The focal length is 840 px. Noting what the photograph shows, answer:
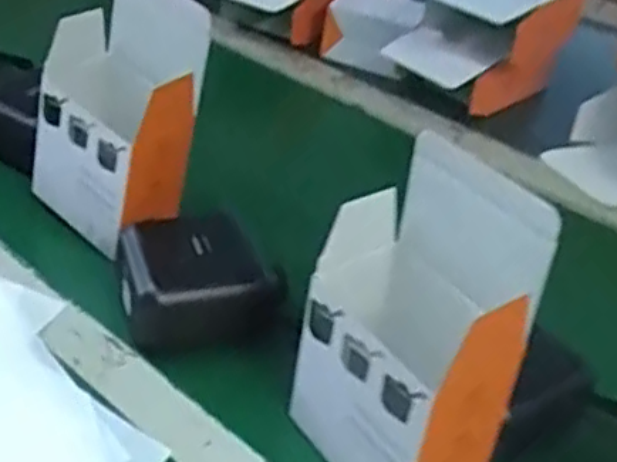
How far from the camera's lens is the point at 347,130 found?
0.905 meters

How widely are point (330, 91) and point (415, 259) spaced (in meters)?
0.430

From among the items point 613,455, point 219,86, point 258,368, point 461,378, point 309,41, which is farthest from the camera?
point 309,41

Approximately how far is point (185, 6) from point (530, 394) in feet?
1.050

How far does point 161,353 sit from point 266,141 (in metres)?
0.379

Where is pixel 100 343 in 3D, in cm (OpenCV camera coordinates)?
(-13.4, 7.2, 54.0)

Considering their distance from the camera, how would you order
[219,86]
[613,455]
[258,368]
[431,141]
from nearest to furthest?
[431,141]
[613,455]
[258,368]
[219,86]

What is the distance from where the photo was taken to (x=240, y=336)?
0.565 meters

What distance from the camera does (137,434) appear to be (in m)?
0.480

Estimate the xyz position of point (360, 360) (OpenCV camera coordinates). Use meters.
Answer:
(0.026, 0.066, 0.443)

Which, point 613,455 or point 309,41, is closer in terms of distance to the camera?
point 613,455

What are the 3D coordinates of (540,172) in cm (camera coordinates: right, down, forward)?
(21.1, -5.4, 78.3)

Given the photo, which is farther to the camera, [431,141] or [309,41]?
[309,41]

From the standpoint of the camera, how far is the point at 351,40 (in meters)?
0.898

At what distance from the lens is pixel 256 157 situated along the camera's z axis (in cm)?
89.5

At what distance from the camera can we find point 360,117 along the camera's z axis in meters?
0.898

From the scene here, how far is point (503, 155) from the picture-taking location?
0.788m

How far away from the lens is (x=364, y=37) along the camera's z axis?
0.894 m

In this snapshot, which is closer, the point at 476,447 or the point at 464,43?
the point at 476,447

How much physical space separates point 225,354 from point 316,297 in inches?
5.12

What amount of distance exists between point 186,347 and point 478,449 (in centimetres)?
19.9

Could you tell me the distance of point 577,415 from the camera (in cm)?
51.9

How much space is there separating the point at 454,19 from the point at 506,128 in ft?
0.532
